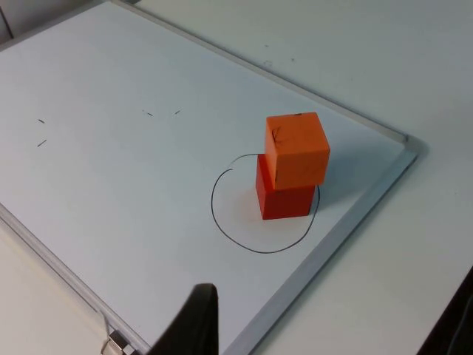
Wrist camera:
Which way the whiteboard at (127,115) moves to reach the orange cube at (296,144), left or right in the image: right.
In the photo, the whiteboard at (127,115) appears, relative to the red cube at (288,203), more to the left.
